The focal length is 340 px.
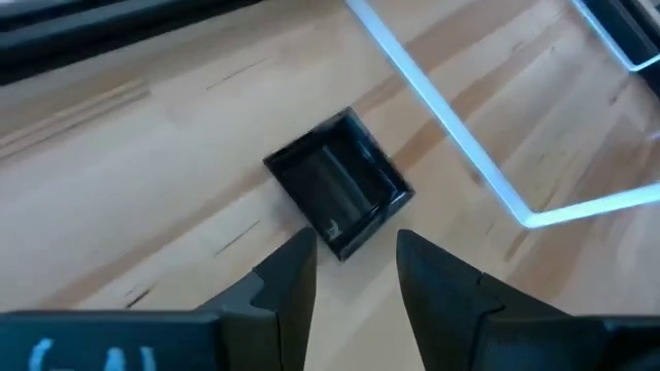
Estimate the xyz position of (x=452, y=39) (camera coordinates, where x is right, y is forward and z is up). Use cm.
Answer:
(9.8, 27.3, 12.2)

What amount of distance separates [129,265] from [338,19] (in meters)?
0.20

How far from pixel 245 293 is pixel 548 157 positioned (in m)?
0.29

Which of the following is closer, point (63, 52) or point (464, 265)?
point (464, 265)

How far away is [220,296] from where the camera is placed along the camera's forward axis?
0.205 feet

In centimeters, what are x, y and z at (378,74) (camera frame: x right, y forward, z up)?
(3.2, 22.7, 7.7)

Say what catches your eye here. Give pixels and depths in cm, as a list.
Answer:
- square mini plate [340,194]: 18.2 cm

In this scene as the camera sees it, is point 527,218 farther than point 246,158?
Yes

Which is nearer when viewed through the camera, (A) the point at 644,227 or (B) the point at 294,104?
(B) the point at 294,104

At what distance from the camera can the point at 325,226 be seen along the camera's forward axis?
0.565 feet

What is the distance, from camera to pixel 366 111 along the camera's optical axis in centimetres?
21.2

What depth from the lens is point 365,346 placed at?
0.540 ft

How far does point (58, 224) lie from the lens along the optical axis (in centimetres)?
13.2

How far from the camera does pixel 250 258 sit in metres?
0.16

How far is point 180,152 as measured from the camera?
0.16 metres

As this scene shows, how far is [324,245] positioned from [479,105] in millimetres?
174

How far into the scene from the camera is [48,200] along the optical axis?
133 millimetres

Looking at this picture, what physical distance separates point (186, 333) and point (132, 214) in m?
0.13
